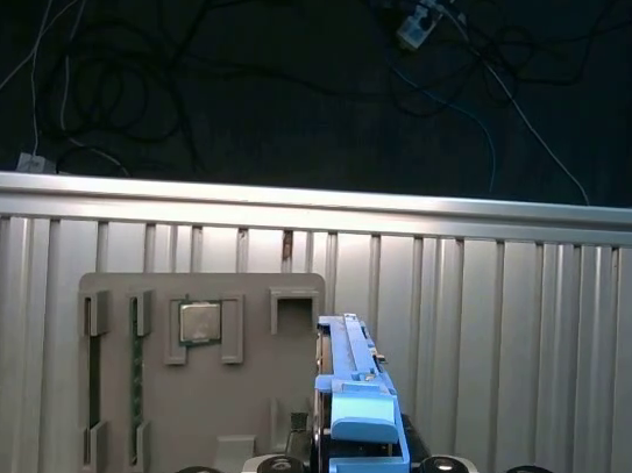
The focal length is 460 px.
Which is nearest the camera out of the disk near column 356, row 429 and the memory stick near column 137, row 377?
A: the memory stick B: the disk
Answer:
B
How far is the grey parts holder near column 190, row 405 from me, looking through this camera?
A: 55 cm B: 19 cm C: 27 cm D: 39 cm
Answer:
D
Quick one: depth of pixel column 572, row 317?
A: 84 cm B: 164 cm C: 320 cm D: 43 cm
Answer:
D
